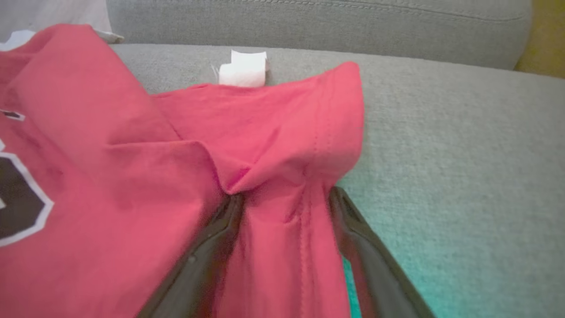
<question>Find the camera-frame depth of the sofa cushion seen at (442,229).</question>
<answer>approx. 8.8 cm</answer>
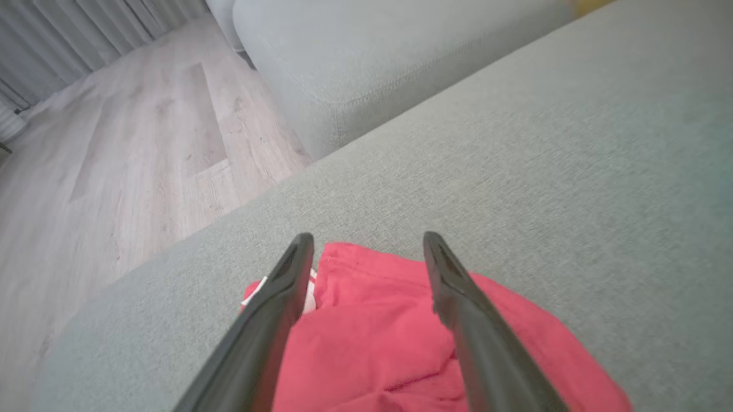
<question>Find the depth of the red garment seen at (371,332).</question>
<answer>approx. 16.0 cm</answer>
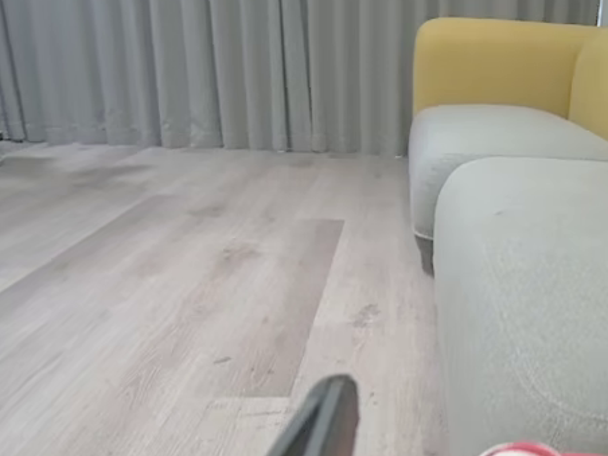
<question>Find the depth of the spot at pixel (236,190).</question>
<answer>approx. 270.7 cm</answer>
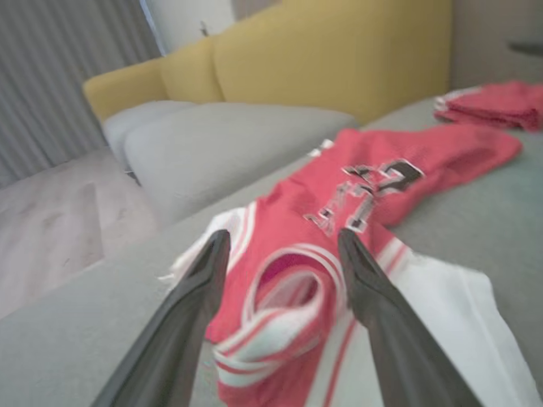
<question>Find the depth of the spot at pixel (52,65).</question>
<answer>approx. 276.7 cm</answer>
